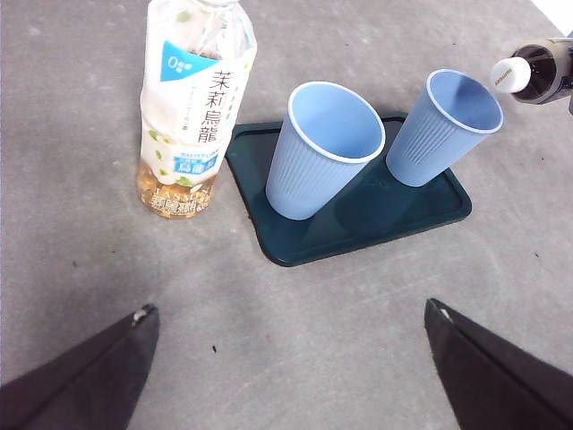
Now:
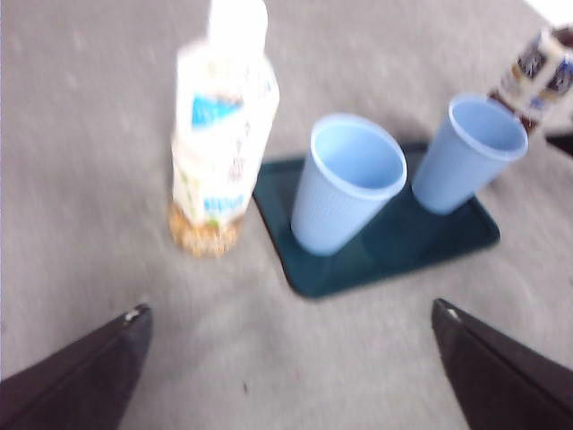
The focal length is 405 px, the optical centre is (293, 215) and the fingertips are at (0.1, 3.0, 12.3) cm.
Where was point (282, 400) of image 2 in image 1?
[252, 361]
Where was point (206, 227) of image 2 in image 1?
[176, 187]
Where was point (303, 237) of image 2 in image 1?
[277, 201]
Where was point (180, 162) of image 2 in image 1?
[149, 118]
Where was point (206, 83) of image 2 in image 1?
[179, 34]
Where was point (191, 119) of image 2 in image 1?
[161, 72]
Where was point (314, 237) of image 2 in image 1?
[288, 201]
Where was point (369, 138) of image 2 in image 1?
[347, 103]
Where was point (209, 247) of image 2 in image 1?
[179, 208]
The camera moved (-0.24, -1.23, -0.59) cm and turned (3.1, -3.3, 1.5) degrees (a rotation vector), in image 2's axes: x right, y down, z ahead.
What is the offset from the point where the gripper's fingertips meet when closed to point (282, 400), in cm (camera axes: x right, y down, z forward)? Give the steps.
In image 1: (252, 361)
Lens distortion: small, but there's too little parallax to triangulate reliably
Depth by eye ≈ 31.2 cm
Right of the camera = (x - centre x) * depth / focal length = (282 - 293) * 31.2 / 405 = -0.8 cm
Down from the camera = (y - centre y) * depth / focal length = (400 - 215) * 31.2 / 405 = 14.3 cm
Offset = (right, down, depth) - fingertips = (-0.8, 14.3, 31.2) - (0.1, 3.0, 12.3) = (-0.9, 11.3, 18.9) cm
Is that point where the fingertips would close? no
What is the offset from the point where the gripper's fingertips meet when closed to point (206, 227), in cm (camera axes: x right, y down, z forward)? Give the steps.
In image 1: (176, 187)
Lens distortion: small
With the camera's turn undone = (176, 187) rotated by (-3.1, 3.3, -1.5) degrees = (201, 212)
Parallax in y = 212 - 227 = -15 px
Pixels from centre = 212 - 215 = -3 px
Depth = (focal length * move down - pixels from centre * move ahead) / parallax = (405 * (-1.23) - (-3) * (-0.59)) / (-15) = (-498.15 - 1.77) / (-15) = -499.92 / (-15) = 33.3 cm
Right of the camera = (x - centre x) * depth / focal length = (206 - 293) * 33.3 / 405 = -7.2 cm
Down from the camera = (y - centre y) * depth / focal length = (227 - 215) * 33.3 / 405 = 1.0 cm
Offset = (right, down, depth) - fingertips = (-7.2, 1.0, 33.3) - (0.1, 3.0, 12.3) = (-7.3, -2.0, 21.0) cm
Is that point where the fingertips would close? no
